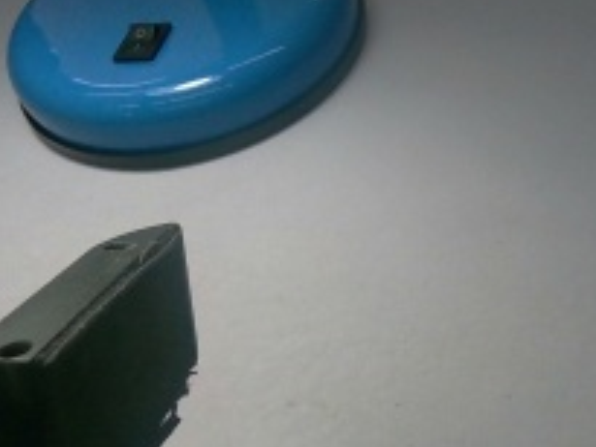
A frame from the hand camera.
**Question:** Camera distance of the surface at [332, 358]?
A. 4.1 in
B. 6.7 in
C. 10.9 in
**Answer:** B.

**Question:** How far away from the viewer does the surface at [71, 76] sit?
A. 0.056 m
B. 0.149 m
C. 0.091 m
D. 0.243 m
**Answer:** D.

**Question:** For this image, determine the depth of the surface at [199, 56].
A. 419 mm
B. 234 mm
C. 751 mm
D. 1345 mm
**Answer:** B.

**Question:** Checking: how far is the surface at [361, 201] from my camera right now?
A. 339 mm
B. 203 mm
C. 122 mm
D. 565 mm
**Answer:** B.

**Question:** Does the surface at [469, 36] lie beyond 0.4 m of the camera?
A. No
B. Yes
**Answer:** A.

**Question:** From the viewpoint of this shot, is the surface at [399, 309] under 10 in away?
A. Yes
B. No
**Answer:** A.

